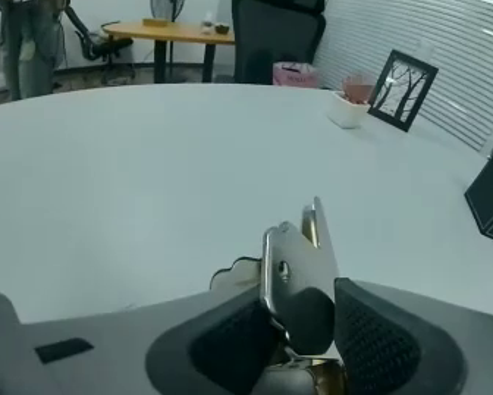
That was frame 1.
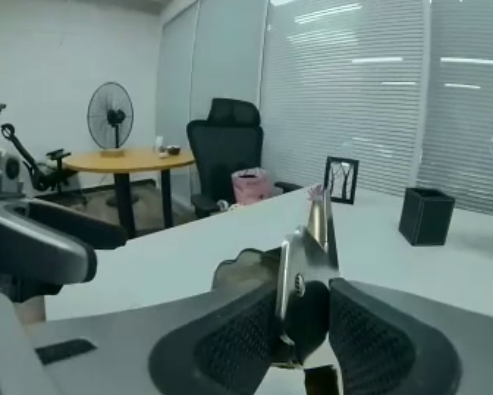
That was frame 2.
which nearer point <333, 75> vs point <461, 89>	point <461, 89>
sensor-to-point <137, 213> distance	2.475m
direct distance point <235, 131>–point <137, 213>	1.693m
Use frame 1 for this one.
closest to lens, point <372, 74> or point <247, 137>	point <247, 137>
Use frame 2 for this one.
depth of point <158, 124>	3.076m
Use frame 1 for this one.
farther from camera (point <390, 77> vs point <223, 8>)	point <223, 8>
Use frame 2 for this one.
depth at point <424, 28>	0.617m
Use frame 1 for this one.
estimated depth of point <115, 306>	0.113m
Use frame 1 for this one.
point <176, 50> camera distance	2.641m
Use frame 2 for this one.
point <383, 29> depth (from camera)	0.768m
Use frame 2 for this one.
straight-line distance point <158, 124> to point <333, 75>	2.699m
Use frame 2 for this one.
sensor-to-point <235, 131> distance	1.368m
